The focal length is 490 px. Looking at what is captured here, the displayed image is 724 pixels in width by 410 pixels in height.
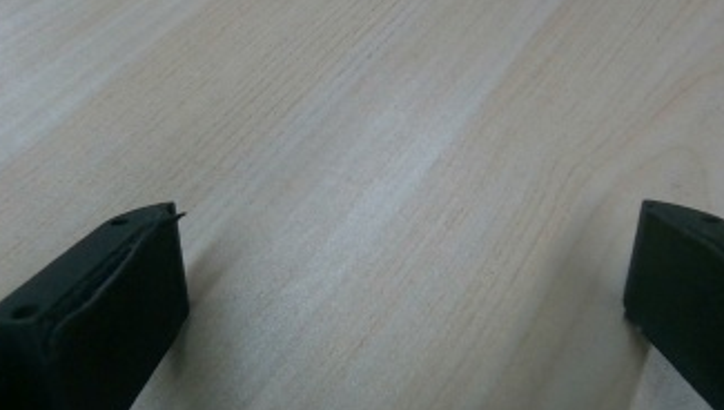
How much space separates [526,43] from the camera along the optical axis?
131mm

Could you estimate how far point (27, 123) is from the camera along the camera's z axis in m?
0.119

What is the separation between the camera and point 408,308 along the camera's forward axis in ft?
0.326

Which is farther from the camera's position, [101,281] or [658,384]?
[658,384]

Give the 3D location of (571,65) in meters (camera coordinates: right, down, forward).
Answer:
(0.056, -0.037, 0.127)

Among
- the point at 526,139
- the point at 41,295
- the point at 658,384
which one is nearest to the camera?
the point at 41,295

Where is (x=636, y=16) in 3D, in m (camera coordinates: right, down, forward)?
(0.079, -0.054, 0.135)

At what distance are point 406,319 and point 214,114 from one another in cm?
6.8

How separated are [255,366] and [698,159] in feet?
0.367

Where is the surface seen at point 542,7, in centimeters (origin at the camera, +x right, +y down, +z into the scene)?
(5.2, -5.7, 13.6)

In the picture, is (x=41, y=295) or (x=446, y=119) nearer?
(x=41, y=295)

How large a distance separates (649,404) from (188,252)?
0.097m

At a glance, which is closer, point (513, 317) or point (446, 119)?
point (513, 317)

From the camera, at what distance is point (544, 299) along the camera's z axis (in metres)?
0.100

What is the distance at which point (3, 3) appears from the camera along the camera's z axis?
0.448ft

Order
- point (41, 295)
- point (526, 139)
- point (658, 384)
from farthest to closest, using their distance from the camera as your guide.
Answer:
point (526, 139), point (658, 384), point (41, 295)

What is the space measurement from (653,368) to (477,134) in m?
0.062

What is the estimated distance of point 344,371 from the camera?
0.094 m

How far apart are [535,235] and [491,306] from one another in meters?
0.020

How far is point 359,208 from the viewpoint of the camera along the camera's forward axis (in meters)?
0.109

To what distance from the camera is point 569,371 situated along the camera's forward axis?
3.71 inches

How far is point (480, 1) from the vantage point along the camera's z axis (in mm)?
137

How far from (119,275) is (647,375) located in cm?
9.5
